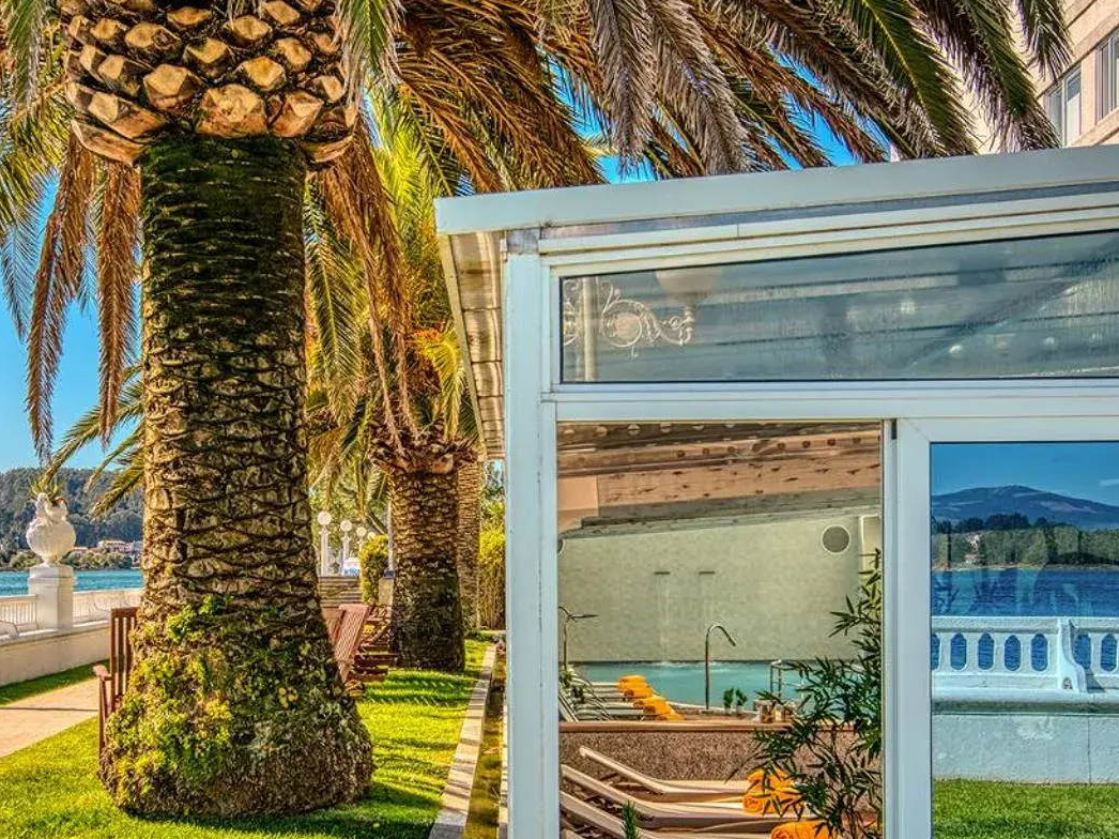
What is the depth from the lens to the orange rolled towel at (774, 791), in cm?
614.8
